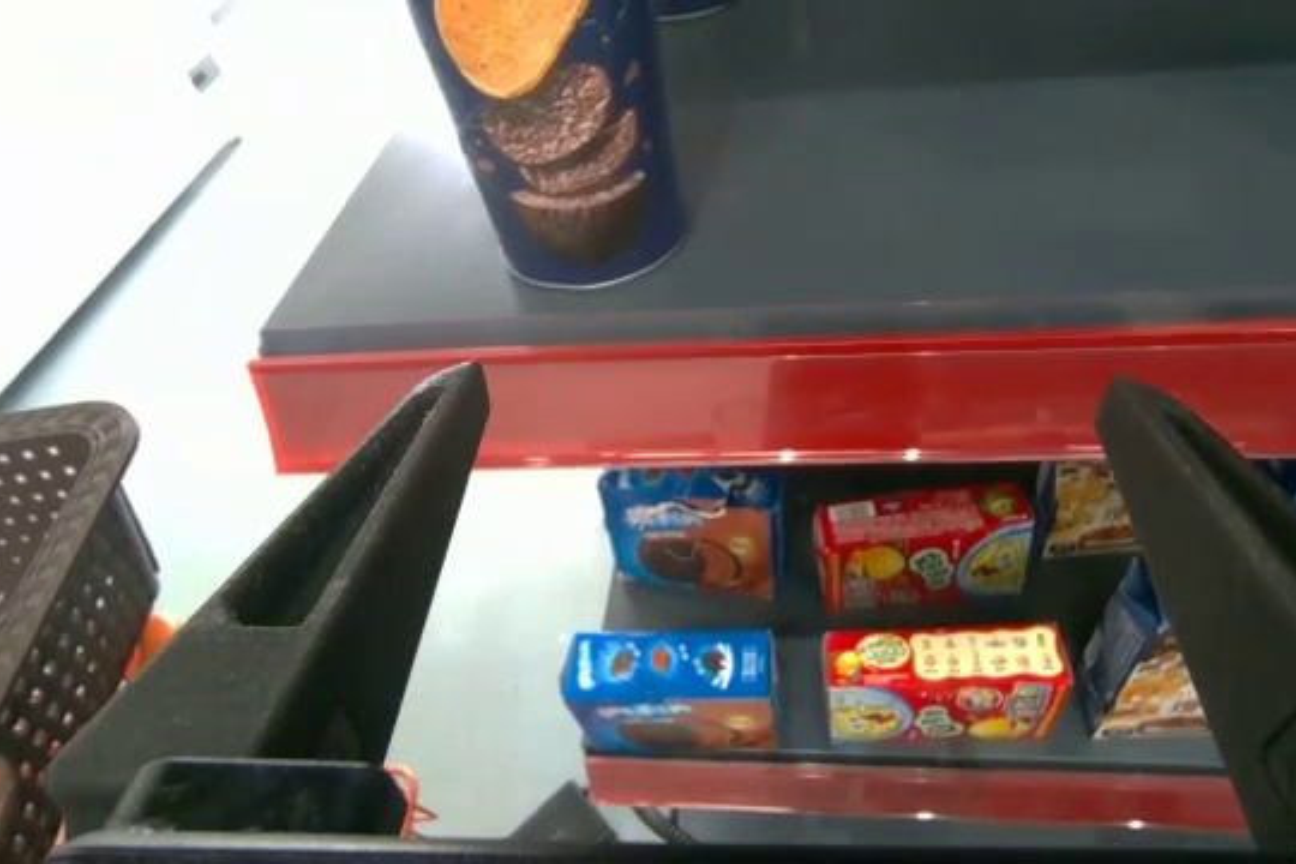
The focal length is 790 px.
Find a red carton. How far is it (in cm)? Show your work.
Pixel: (913, 548)
Opposite edges: (818, 558), (1031, 537)
Size in pixels = sqrt((1031 - 818)^2 + (558 - 537)^2) = 214 px
Actual size: about 14.9 cm
Distance = focal length * actual size / size in pixels = 790 * 14.9 / 214 = 55.0 cm
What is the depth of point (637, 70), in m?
0.215
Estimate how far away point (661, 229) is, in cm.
25.1
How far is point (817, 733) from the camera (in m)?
0.535
